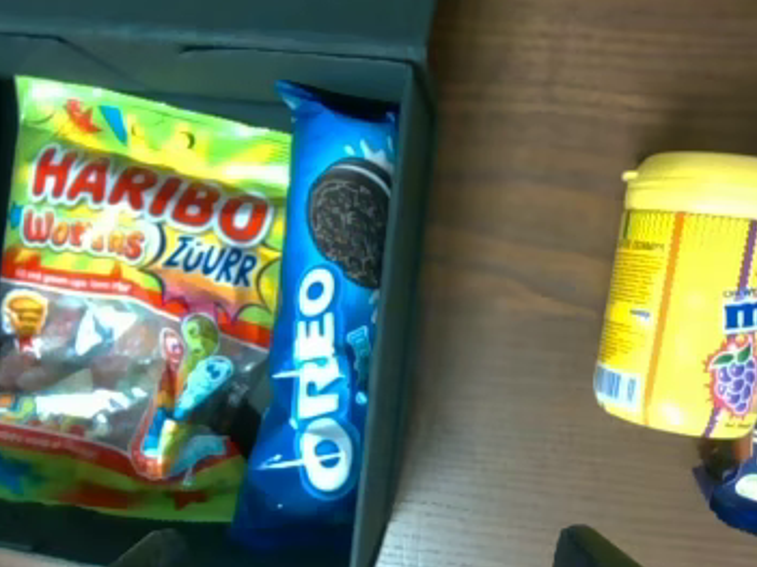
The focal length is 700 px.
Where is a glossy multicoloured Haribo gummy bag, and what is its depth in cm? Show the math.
Pixel: (93, 427)
Opposite edges: (72, 504), (169, 108)
Apparent size = sqrt((169 - 72)**2 + (504 - 108)**2) = 408 px
True size ~ 17.3 cm
Distance from the camera = focal length * true size / apparent size = 700 * 17.3 / 408 = 29.7 cm
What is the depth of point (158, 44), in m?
0.22
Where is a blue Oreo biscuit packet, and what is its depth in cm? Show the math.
Pixel: (305, 458)
Opposite edges: (293, 543), (338, 106)
Apparent size = sqrt((338 - 293)**2 + (543 - 106)**2) = 439 px
True size ~ 16.3 cm
Distance from the camera = focal length * true size / apparent size = 700 * 16.3 / 439 = 26.0 cm
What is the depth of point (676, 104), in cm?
27.2
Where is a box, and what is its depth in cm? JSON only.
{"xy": [180, 24], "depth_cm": 22.2}
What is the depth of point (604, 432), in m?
0.29
